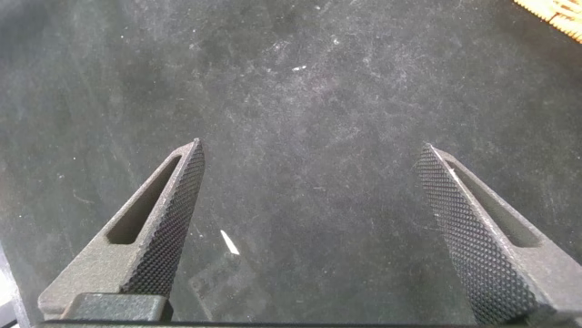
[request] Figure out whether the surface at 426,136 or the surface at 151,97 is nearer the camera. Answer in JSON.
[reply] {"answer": "surface at 426,136"}
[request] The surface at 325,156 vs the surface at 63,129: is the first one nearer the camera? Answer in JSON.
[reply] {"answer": true}
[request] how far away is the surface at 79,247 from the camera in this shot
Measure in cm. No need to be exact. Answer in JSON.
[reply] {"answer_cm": 26}
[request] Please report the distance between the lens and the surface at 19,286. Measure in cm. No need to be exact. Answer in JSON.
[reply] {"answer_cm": 26}
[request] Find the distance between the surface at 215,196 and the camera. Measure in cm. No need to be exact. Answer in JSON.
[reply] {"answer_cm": 23}
